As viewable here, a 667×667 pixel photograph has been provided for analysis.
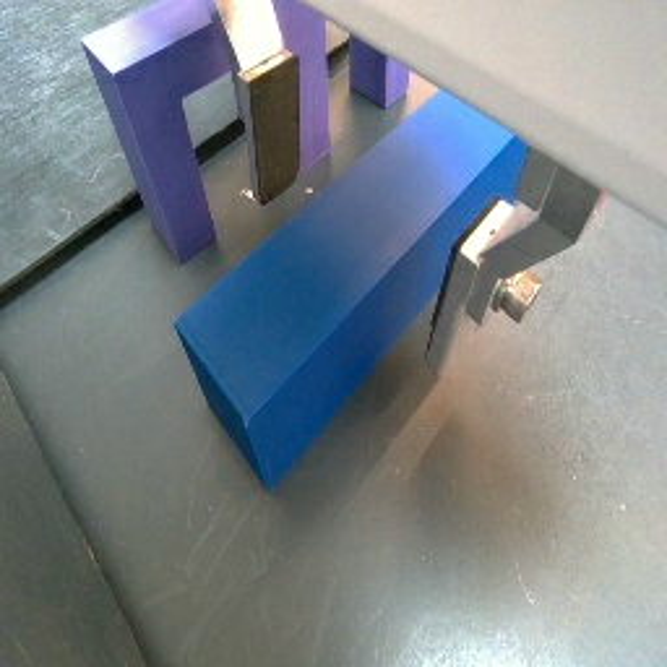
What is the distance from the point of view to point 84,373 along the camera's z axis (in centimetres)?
16.2

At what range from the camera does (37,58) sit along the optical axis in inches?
7.22

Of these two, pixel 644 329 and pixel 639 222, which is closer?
pixel 644 329

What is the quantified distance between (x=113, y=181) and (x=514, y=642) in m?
0.21

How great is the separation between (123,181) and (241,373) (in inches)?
5.21

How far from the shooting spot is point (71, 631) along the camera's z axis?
0.348 ft

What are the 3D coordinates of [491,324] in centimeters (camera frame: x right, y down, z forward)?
(6.6, -0.4, 16.3)

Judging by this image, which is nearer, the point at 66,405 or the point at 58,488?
the point at 58,488

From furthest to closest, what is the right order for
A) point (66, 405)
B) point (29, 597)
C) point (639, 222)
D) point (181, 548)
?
point (639, 222) > point (66, 405) > point (181, 548) > point (29, 597)

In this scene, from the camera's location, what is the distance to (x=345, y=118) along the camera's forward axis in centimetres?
23.7

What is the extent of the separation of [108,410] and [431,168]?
0.458ft

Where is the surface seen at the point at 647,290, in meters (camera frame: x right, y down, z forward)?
(0.133, -0.014, 0.167)

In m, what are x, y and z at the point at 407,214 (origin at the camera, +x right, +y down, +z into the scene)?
(0.028, -0.031, 0.141)

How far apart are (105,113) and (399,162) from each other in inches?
5.73

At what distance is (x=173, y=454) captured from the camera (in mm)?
144

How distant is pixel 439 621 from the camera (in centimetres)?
11.6

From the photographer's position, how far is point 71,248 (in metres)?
0.20

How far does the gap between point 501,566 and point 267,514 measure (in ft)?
0.24

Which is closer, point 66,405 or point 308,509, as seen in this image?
point 308,509

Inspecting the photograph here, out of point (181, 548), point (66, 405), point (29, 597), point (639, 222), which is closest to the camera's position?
point (29, 597)

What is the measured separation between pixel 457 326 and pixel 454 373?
25mm

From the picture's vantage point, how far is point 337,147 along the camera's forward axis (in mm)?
224

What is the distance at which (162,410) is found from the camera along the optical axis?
0.15 m
